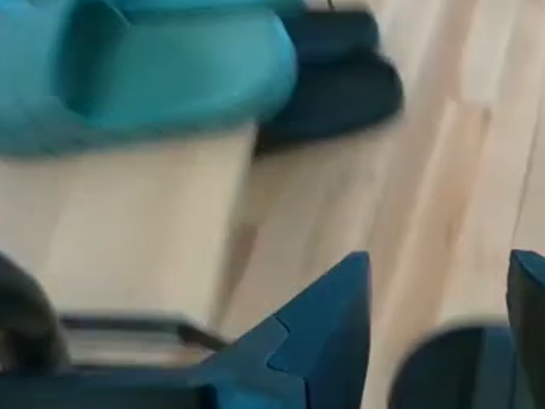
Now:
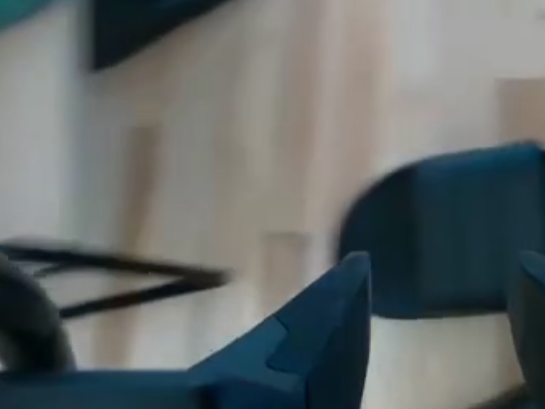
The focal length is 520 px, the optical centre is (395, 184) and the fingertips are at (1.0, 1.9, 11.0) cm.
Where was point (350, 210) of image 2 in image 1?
[407, 357]
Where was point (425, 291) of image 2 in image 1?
out of view
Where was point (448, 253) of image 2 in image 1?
out of view
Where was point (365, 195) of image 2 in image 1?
[423, 345]
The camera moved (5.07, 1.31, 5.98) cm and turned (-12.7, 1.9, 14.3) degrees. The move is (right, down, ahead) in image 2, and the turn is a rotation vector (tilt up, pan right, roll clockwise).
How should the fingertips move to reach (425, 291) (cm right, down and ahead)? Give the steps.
Same point in image 1: out of view, so can't triangulate
Estimated depth: about 30.3 cm
Right of the camera = (x - centre x) * depth / focal length = (425 - 395) * 30.3 / 520 = 1.7 cm
Down from the camera = (y - centre y) * depth / focal length = (291 - 184) * 30.3 / 520 = 6.2 cm
From the fingertips = (right, down, depth) - fingertips = (1.7, 6.2, 30.3) - (1.0, 1.9, 11.0) = (0.7, 4.3, 19.3) cm
Between the fingers? no
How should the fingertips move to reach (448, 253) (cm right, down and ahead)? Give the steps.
Same point in image 1: out of view, so can't triangulate
Estimated depth: about 29.6 cm
Right of the camera = (x - centre x) * depth / focal length = (448 - 395) * 29.6 / 520 = 3.0 cm
Down from the camera = (y - centre y) * depth / focal length = (253 - 184) * 29.6 / 520 = 3.9 cm
From the fingertips = (right, down, depth) - fingertips = (3.0, 3.9, 29.6) - (1.0, 1.9, 11.0) = (2.0, 2.0, 18.6) cm
Between the fingers? no
